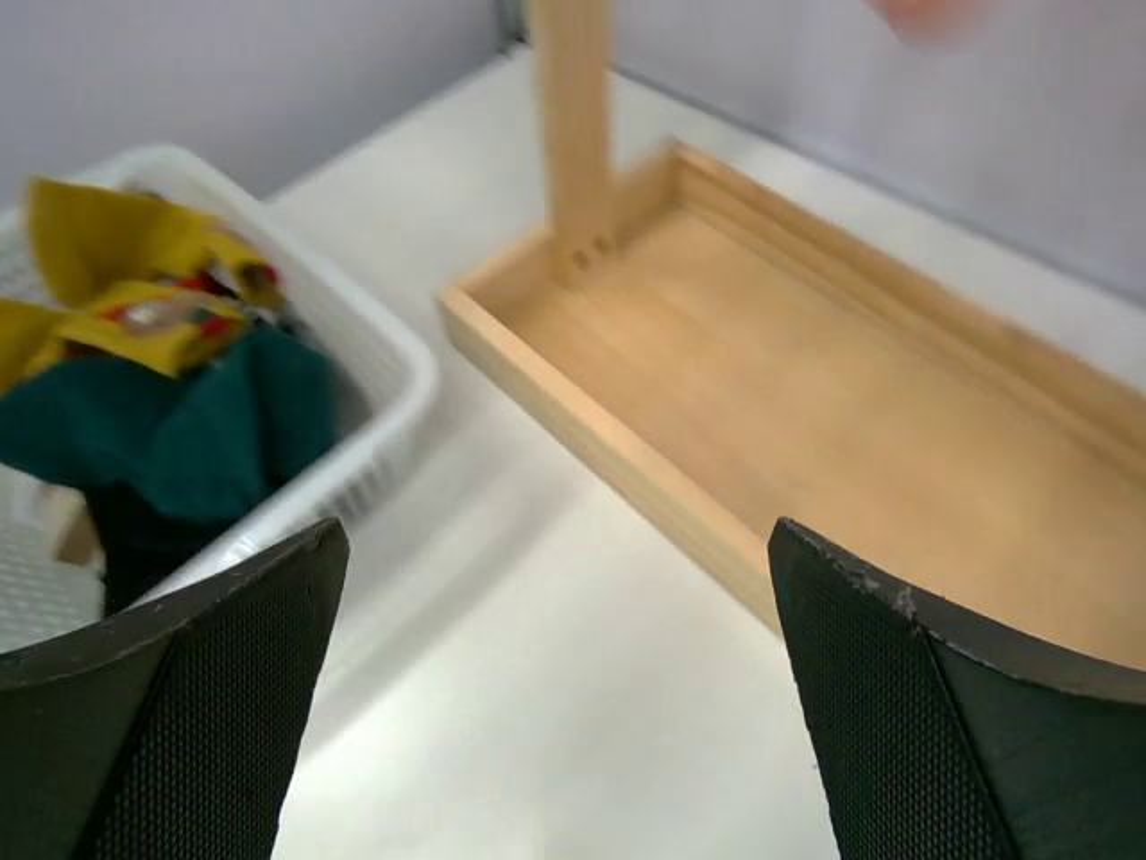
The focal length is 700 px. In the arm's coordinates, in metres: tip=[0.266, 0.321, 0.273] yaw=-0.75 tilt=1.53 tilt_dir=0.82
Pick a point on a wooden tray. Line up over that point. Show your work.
Wooden tray: pixel (745, 368)
Going straight down, the gripper lands at: (592, 782)
Error right in the picture ~ 0.112 m
Error up in the picture ~ 0.253 m
Picture right, in the arm's axes = (cos(yaw), sin(yaw)) = (cos(-0.75), sin(-0.75)) = (0.732, -0.682)
Picture up, in the arm's axes = (-sin(yaw), cos(yaw)) = (0.682, 0.732)
Move = error right * picture right + error up * picture up = 0.112 * (0.732, -0.682) + 0.253 * (0.682, 0.732) = (0.255, 0.109) m
Goal = tip + move = (0.266, 0.321) + (0.255, 0.109) = (0.521, 0.430) m
Length of the move = sqrt(0.255**2 + 0.109**2) = 0.277 m
Already lined up (within 0.02 m)? 0.277 >= 0.02, so no
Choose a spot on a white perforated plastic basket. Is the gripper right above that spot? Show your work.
White perforated plastic basket: pixel (387, 371)
Going straight down, the gripper lands at: (592, 782)
Error right in the picture ~ -0.112 m
Error up in the picture ~ 0.206 m
Picture right, in the arm's axes = (cos(yaw), sin(yaw)) = (cos(-0.75), sin(-0.75)) = (0.732, -0.682)
Picture up, in the arm's axes = (-sin(yaw), cos(yaw)) = (0.682, 0.732)
Move = error right * picture right + error up * picture up = -0.112 * (0.732, -0.682) + 0.206 * (0.682, 0.732) = (0.059, 0.227) m
Goal = tip + move = (0.266, 0.321) + (0.059, 0.227) = (0.325, 0.548) m
Length of the move = sqrt(0.059**2 + 0.227**2) = 0.235 m
Lined up (within 0.02 m)? 0.235 >= 0.02, so no
